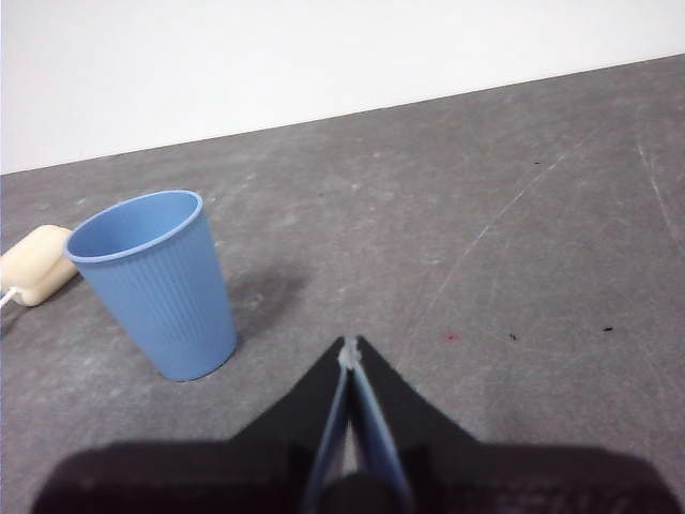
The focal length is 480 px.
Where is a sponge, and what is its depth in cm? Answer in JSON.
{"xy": [39, 265], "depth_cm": 44.0}
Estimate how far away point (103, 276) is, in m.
0.260
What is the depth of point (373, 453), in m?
0.094
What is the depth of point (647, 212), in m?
0.365
